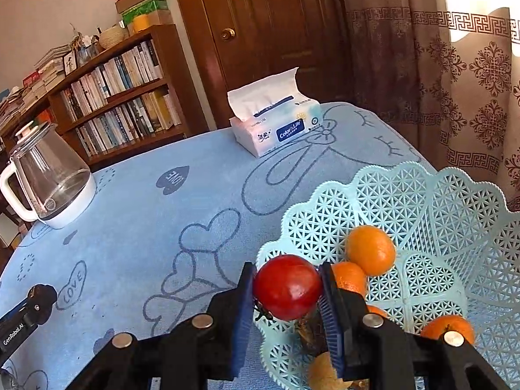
**Sliding the blue towel-type cloth at <166, 232> straight sideways out of the frame, which way is the longer trip, right or left?**
right

**Scanning this photo from top to bottom, which do you reach first, the yellowish-brown fruit at <325, 376> or the shiny red fruit at <287, 287>?**
the shiny red fruit

**Which is safer from a crop that removes the bottom part of the photo, the shiny red fruit at <287, 287> or the yellowish-brown fruit at <325, 376>?**
the shiny red fruit

